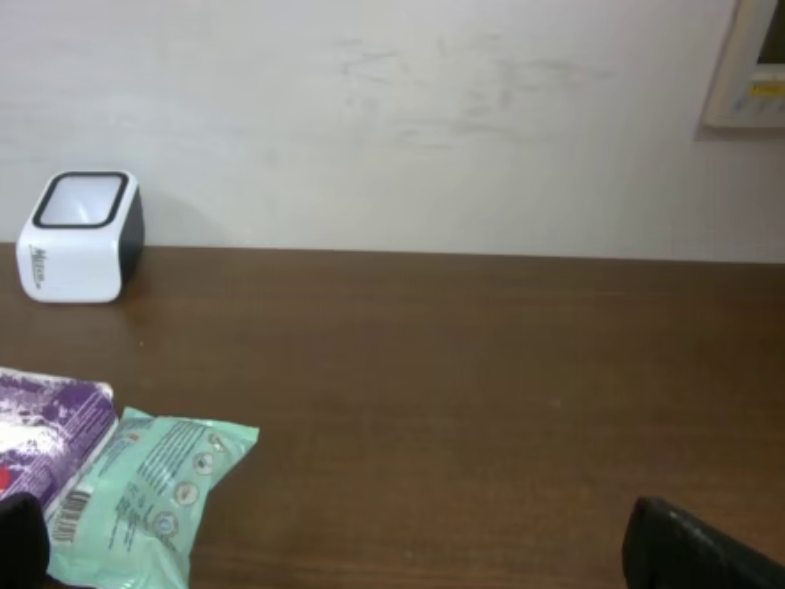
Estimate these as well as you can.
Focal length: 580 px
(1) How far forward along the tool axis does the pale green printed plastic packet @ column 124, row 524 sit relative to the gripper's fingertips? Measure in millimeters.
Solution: Approx. 121 mm.
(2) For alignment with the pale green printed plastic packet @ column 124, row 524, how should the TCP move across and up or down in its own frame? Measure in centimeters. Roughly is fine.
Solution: Shift 9 cm left and 12 cm down.
